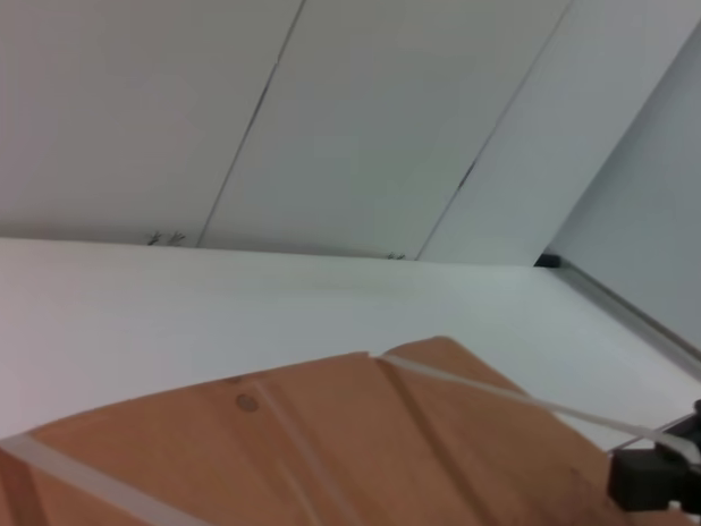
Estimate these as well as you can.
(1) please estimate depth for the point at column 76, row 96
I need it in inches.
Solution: About 19.4in.
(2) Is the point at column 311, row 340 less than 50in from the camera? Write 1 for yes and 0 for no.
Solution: 1
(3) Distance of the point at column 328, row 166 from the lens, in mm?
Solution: About 687mm.
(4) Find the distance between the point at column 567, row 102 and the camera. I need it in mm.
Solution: About 891mm.
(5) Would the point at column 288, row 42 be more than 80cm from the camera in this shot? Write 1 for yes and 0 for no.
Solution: 0
